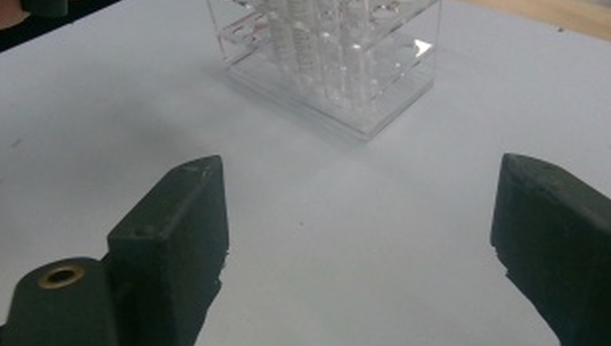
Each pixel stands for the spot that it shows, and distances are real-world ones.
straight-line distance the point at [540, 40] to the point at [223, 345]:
334 millimetres
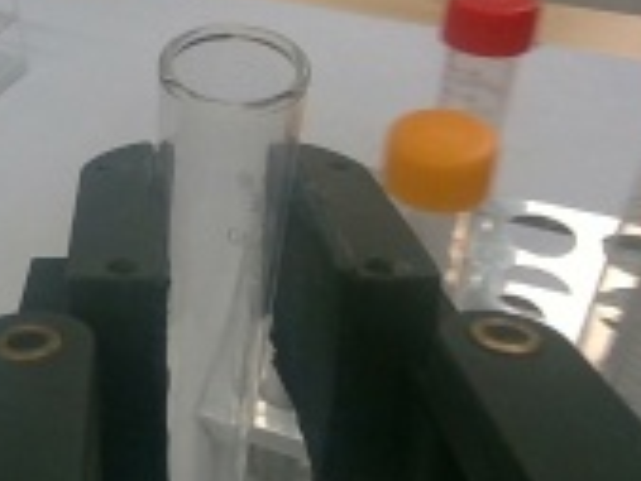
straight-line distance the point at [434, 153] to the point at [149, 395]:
93 millimetres
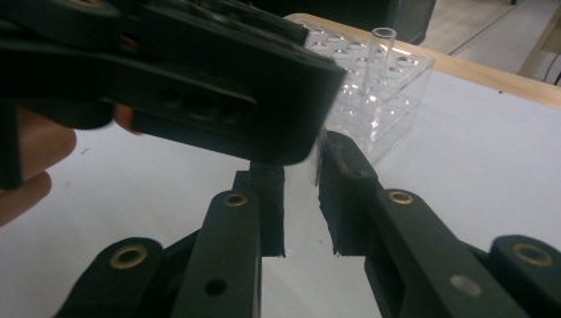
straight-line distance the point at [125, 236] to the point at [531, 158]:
338 millimetres
